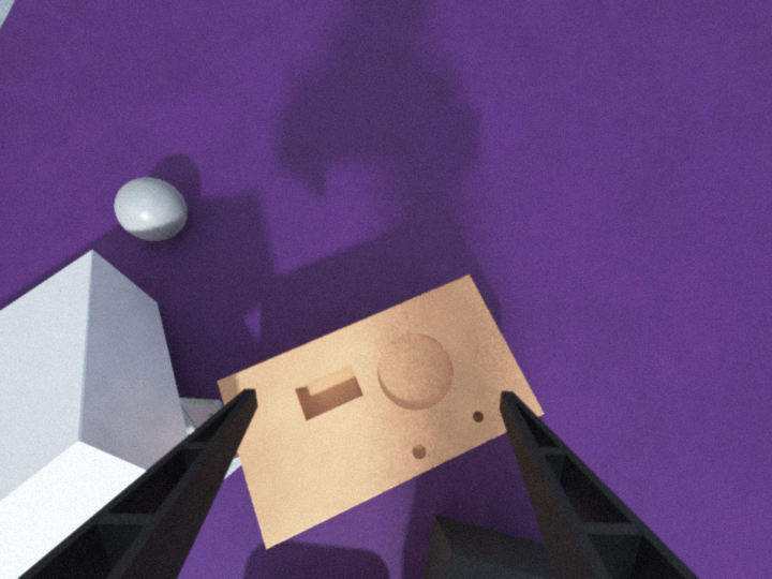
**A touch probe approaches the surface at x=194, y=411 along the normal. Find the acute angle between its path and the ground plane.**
Roughly 0 degrees.

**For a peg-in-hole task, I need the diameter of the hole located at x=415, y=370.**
Roughly 3.5 centimetres.

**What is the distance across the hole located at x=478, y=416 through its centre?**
Roughly 0.5 centimetres.

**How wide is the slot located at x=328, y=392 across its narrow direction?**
Roughly 1.5 centimetres.

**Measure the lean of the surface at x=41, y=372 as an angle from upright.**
Roughly 56 degrees.

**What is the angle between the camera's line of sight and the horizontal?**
Roughly 72 degrees.

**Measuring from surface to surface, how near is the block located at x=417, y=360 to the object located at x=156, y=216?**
Roughly 11.2 centimetres.

